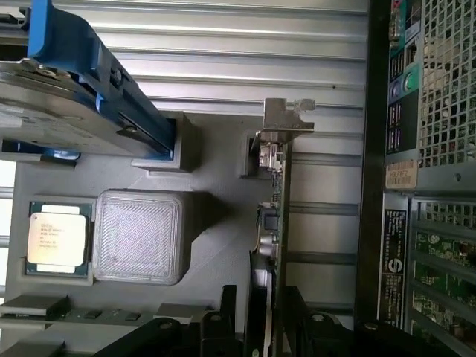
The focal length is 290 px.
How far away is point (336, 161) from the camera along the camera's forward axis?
236 mm

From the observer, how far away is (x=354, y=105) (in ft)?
0.778

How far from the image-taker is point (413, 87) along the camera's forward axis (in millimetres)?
185

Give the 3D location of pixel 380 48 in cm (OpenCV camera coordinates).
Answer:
(10.8, -10.1, 21.8)

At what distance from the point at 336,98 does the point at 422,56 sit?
0.228 feet

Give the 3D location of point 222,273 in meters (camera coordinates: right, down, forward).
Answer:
(-0.012, 0.071, 0.226)

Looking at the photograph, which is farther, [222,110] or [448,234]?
[222,110]

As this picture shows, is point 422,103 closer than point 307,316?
No

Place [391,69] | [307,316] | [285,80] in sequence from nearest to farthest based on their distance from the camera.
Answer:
1. [307,316]
2. [391,69]
3. [285,80]

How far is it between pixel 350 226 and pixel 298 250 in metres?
0.046

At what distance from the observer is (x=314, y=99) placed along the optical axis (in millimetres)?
238

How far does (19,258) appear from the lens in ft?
0.706

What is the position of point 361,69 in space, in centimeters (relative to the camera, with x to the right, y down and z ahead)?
(10.2, -9.2, 23.8)

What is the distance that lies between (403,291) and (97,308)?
0.756ft

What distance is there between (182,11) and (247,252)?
0.205 meters

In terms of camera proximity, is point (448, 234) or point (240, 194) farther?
point (240, 194)

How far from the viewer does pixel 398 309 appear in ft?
0.688

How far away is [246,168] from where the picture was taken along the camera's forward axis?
194 mm

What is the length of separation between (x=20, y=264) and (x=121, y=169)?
10.0 centimetres

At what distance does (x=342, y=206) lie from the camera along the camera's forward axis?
0.234 metres

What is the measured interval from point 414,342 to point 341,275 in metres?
0.153

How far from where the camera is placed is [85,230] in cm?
21.4

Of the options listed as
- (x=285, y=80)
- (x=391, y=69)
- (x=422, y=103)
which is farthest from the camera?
(x=285, y=80)
